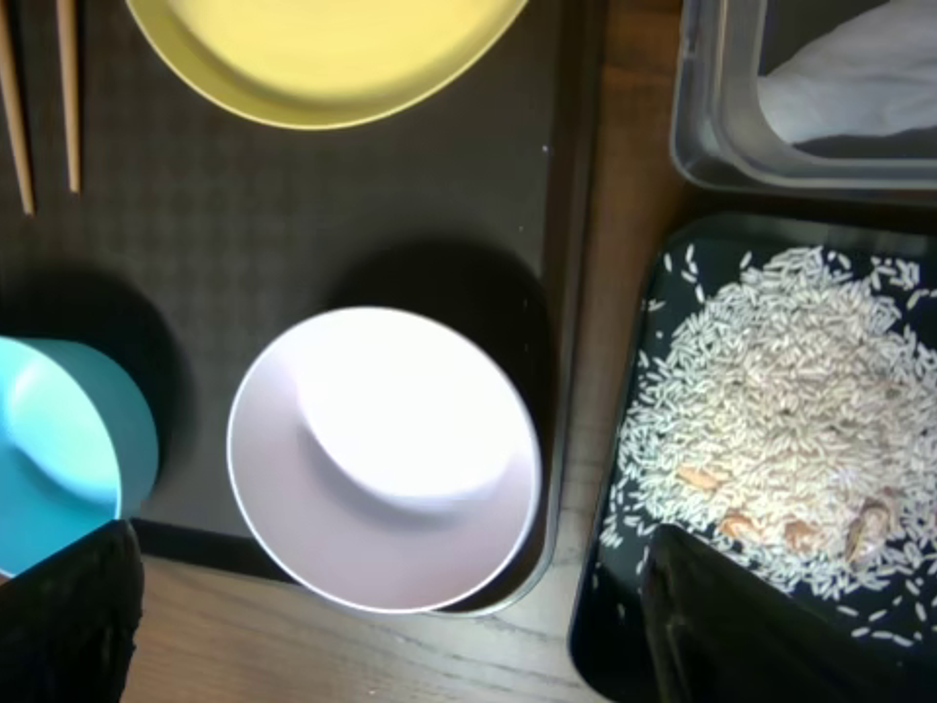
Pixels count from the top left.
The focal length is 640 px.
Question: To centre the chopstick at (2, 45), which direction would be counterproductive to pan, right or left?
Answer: right

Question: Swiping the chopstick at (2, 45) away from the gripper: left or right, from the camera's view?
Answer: left

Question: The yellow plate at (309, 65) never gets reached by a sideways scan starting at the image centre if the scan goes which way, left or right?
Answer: right

